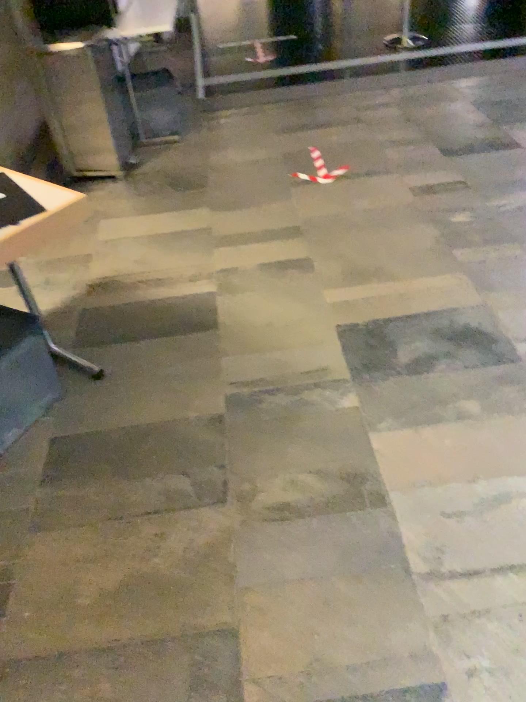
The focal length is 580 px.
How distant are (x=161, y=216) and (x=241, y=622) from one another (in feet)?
7.43

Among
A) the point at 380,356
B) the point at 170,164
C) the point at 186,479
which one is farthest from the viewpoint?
the point at 170,164

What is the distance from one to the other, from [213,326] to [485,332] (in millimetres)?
1056

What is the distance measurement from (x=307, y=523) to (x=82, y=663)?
2.17ft

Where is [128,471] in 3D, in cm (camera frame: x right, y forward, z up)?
(-42, 185, -41)

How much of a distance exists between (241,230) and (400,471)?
1.63m

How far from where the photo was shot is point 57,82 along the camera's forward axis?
3262 mm

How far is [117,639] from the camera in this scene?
144cm

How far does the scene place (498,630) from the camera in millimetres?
1367

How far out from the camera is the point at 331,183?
3277 mm

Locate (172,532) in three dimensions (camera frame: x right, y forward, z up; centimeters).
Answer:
(-25, 165, -53)

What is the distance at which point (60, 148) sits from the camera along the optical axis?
3.57 metres

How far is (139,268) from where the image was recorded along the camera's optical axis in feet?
9.09

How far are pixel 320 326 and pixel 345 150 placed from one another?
173 cm

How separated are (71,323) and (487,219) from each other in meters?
2.04

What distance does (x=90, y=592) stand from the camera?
5.07 feet

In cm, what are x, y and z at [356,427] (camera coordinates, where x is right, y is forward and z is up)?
(31, 189, -27)

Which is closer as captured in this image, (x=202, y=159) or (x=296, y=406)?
(x=296, y=406)

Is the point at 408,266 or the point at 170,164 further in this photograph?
the point at 170,164

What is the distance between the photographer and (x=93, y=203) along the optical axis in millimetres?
3352

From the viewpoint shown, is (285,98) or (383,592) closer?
(383,592)

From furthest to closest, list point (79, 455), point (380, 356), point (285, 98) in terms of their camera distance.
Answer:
point (285, 98) > point (380, 356) > point (79, 455)

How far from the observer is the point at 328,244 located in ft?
9.12
